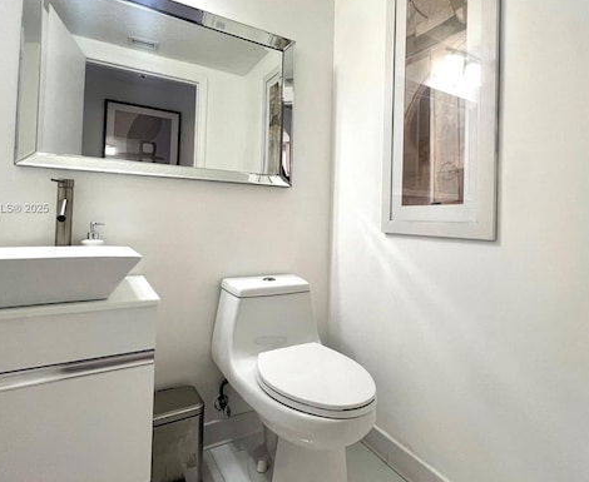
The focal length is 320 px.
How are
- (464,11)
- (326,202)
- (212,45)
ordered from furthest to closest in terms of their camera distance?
(326,202)
(212,45)
(464,11)

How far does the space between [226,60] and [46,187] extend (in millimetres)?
875

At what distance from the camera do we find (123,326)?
898mm

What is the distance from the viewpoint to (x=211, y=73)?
1.32 metres

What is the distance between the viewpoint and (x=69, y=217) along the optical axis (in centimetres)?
106

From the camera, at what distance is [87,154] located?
1.11 m

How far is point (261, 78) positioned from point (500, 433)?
1599 millimetres

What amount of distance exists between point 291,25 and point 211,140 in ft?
2.41

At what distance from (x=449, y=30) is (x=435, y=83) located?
0.18 meters

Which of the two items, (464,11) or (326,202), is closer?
(464,11)

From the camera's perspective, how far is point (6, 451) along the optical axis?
2.63 ft

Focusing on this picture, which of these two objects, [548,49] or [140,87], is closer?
[548,49]

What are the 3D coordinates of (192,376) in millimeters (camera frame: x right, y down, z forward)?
(-431, 554, 1393)

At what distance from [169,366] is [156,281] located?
1.16 ft

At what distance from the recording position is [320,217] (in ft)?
5.41

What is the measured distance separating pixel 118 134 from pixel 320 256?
106 cm

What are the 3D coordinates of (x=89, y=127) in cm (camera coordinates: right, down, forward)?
(-75, -42, 111)

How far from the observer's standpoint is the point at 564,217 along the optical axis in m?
0.86

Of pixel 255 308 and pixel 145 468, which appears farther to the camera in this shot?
pixel 255 308

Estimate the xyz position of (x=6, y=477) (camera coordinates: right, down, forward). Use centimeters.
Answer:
(-69, 56, 81)

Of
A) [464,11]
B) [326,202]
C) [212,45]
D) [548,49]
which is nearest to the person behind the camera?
[548,49]

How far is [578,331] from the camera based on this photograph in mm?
863

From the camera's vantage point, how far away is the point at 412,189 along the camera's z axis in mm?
1251
